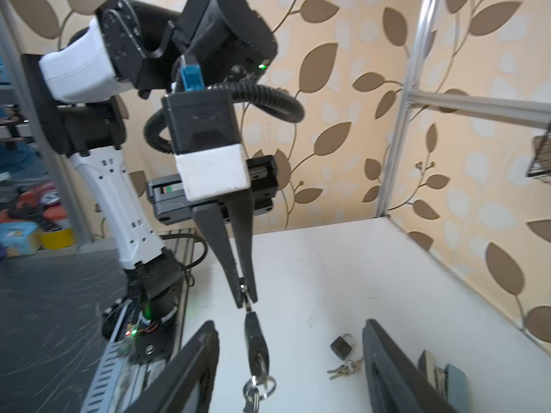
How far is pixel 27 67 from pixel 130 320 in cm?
41.8

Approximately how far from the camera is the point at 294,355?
447mm

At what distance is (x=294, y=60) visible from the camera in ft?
2.129

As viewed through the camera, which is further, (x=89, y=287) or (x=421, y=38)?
(x=421, y=38)

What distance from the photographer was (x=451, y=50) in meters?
0.609

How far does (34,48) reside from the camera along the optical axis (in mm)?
542

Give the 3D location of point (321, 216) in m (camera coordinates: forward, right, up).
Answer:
(0.907, 0.185, -0.037)

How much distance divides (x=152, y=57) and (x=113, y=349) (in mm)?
487

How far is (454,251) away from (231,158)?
0.782m

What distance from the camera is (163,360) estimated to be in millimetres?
444

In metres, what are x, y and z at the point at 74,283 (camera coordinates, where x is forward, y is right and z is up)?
(0.599, -0.479, -0.173)

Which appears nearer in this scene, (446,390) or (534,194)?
(446,390)

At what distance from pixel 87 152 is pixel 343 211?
793 mm

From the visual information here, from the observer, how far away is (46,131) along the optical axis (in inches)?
13.96

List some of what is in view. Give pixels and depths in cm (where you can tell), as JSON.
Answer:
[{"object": "ring", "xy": [259, 386]}, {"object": "padlock", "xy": [341, 348], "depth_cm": 44.4}]

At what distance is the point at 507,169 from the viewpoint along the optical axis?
1.640ft

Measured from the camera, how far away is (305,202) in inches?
33.95

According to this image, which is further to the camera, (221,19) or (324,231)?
(324,231)
